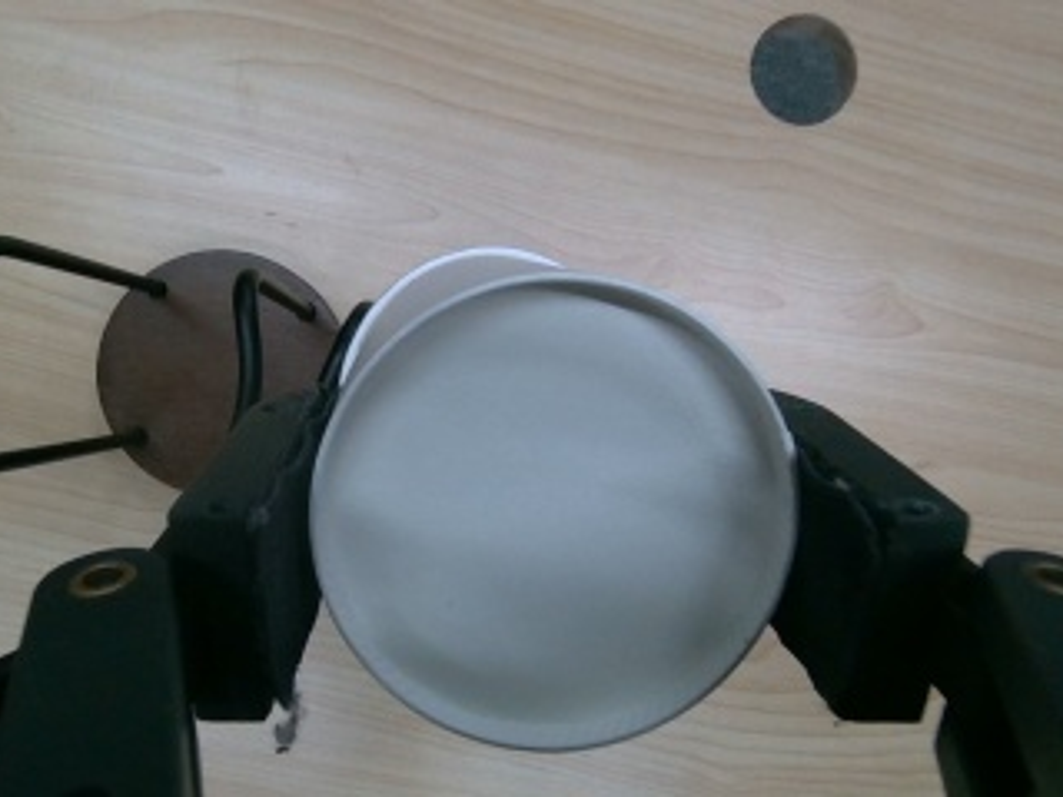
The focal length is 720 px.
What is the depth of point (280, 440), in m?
0.083
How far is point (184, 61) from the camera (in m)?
0.317
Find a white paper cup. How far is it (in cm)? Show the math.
Location: (556, 506)
Edges: (313, 511), (792, 511)
Apparent size = 792 − 313 = 479 px
Actual size ≈ 5.3 cm
Depth = focal length × actual size / apparent size = 720 × 5.3 / 479 = 8.0 cm
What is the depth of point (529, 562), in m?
0.081
